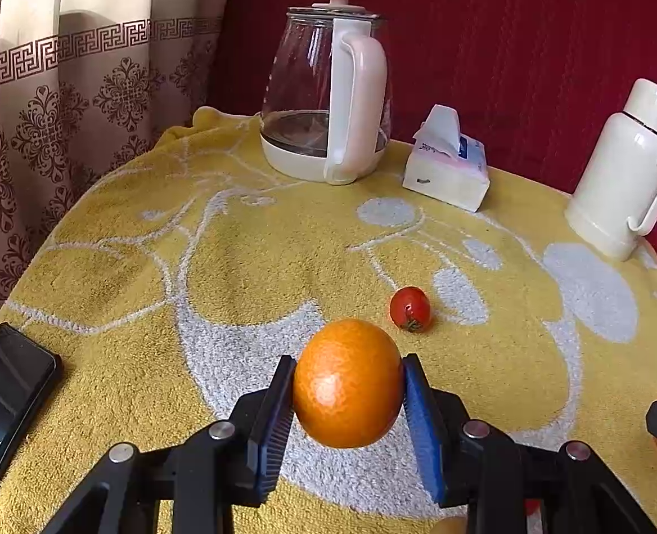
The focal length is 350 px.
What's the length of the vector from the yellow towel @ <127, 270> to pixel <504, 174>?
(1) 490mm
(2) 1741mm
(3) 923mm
1
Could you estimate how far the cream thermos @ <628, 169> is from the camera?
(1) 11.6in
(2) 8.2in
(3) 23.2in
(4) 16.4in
1
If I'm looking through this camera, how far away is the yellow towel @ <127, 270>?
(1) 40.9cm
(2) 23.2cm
2
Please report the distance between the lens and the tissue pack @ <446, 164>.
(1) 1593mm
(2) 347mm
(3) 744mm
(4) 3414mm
2
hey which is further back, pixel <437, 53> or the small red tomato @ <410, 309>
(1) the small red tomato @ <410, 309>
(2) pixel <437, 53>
2
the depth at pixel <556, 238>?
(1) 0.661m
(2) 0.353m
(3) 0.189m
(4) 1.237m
2
